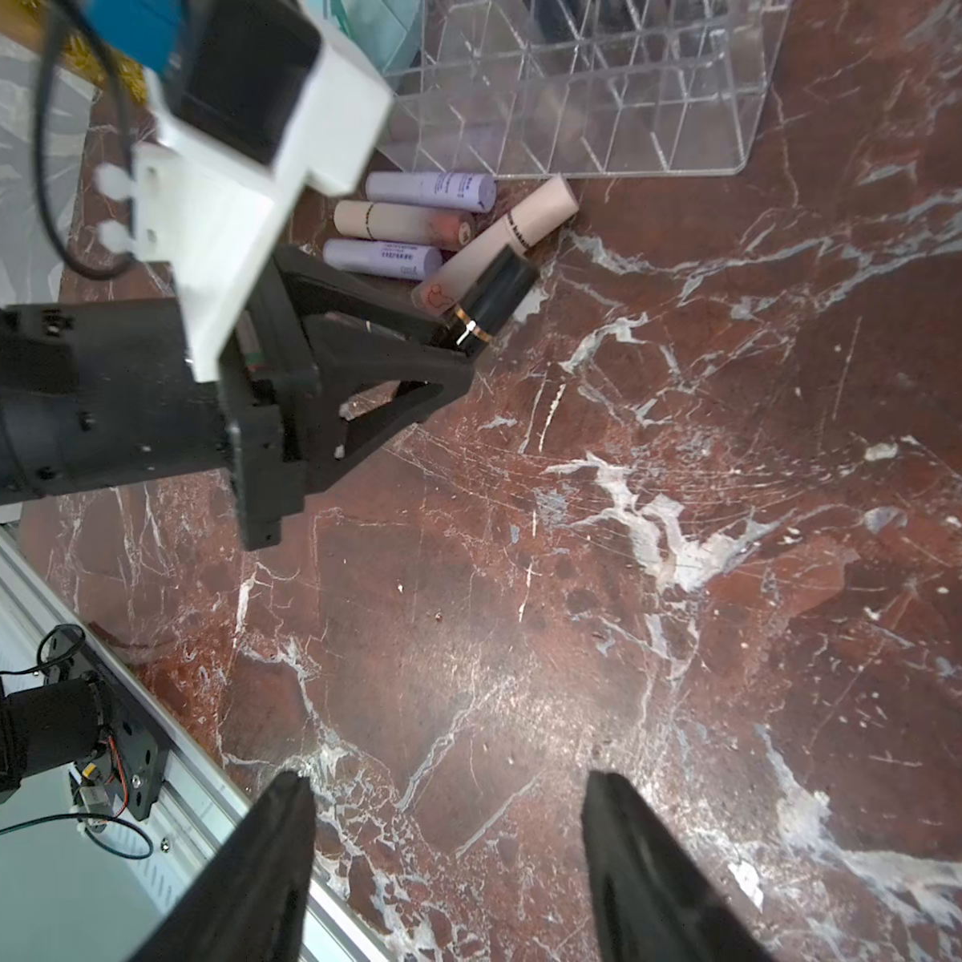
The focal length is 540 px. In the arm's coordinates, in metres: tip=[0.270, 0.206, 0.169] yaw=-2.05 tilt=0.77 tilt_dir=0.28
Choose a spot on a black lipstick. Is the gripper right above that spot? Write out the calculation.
Black lipstick: at (494, 299)
Going straight down, the gripper lands at: (659, 635)
Gap right in the image ≈ -0.055 m
Gap up in the image ≈ 0.132 m
Image right, in the arm's axes = (cos(yaw), sin(yaw)) = (cos(-2.05), sin(-2.05)) = (-0.461, -0.887)
Image up, in the arm's axes = (-sin(yaw), cos(yaw)) = (0.887, -0.461)
Move = gap right · image right + gap up · image up = -0.055 · (-0.461, -0.887) + 0.132 · (0.887, -0.461) = (0.142, -0.012) m
New position = tip + move = (0.270, 0.206) + (0.142, -0.012) = (0.412, 0.194) m
Length of the move = √(0.142² + (-0.012)²) = 0.143 m
Lined up (within 0.02 m)? 0.143 ≥ 0.02, so no
